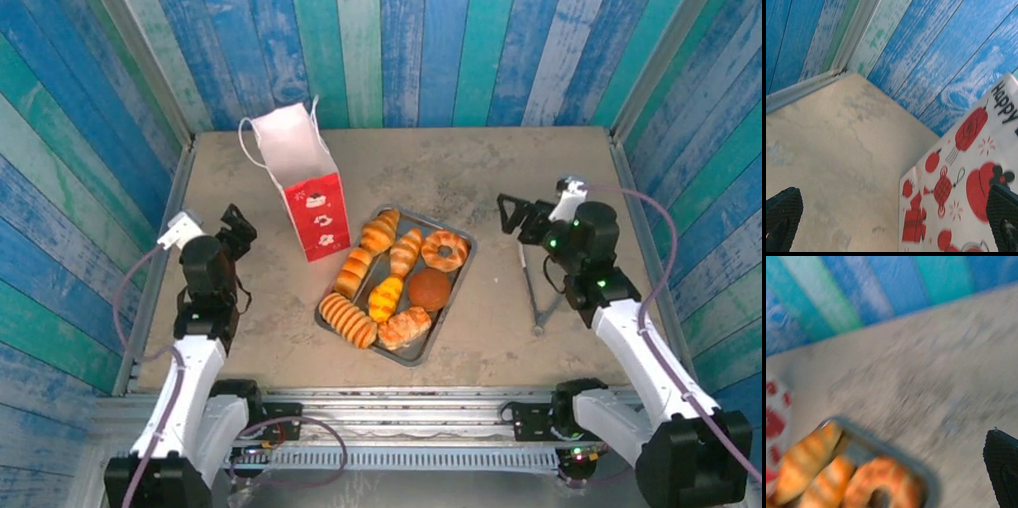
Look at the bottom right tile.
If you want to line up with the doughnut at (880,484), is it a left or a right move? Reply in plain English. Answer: Right!
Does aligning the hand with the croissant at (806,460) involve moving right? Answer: No.
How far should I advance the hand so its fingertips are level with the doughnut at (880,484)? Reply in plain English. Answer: 12.8cm more.
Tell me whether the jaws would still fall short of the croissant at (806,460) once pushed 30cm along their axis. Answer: No.
